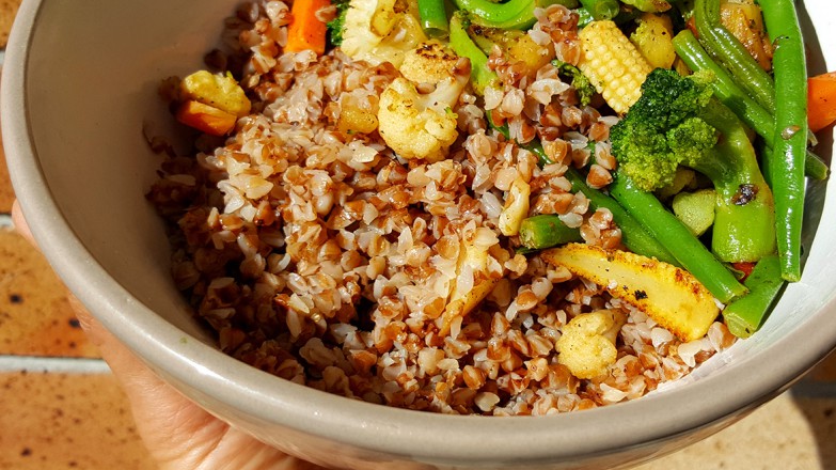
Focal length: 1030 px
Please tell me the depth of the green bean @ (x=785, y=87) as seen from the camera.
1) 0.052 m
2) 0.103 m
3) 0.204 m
3) 0.204 m
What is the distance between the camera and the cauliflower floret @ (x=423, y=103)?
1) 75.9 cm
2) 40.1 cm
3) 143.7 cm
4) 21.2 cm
4) 21.2 cm
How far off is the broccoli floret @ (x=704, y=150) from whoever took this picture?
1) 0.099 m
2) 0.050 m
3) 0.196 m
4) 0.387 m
3) 0.196 m
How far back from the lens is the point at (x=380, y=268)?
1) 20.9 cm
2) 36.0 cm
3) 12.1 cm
1) 20.9 cm
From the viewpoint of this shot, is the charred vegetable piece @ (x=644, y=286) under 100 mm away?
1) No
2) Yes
1) No
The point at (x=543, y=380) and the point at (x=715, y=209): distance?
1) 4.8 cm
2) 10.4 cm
1) 4.8 cm
